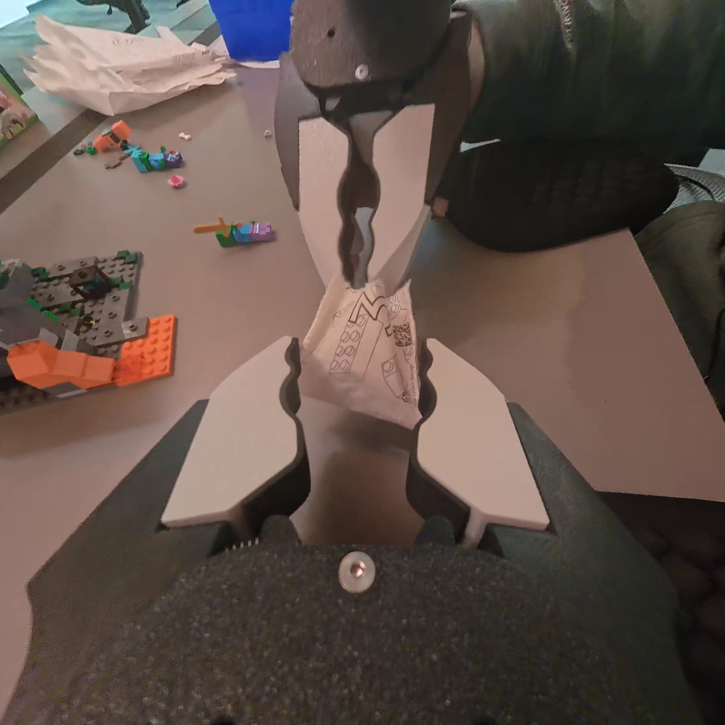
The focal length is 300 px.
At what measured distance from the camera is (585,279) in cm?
21.4

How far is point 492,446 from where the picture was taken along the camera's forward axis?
77 millimetres

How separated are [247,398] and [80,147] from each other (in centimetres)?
47.3

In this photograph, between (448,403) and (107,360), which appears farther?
(107,360)

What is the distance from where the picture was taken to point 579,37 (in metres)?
0.197

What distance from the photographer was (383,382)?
12.9 centimetres

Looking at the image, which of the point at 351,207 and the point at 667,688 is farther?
the point at 351,207

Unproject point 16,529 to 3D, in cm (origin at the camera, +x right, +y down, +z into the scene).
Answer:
(-17.3, 8.3, 15.2)

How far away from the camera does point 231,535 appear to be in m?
0.062

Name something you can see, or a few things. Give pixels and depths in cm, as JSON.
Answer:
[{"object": "blue container", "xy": [251, 27], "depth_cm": 45.6}, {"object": "small white paper bag", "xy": [364, 353], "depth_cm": 12.9}, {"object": "grey table", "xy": [227, 310], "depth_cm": 21.9}]

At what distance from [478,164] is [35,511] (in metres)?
0.378

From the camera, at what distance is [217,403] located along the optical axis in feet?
0.289

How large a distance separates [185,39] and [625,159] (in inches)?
31.85

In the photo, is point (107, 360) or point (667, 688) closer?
point (667, 688)

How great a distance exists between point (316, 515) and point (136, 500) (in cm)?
10.0

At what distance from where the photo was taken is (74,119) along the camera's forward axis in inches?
15.76

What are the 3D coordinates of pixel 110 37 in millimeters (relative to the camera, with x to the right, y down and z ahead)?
(-369, -475, 445)

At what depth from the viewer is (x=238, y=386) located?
3.74 inches
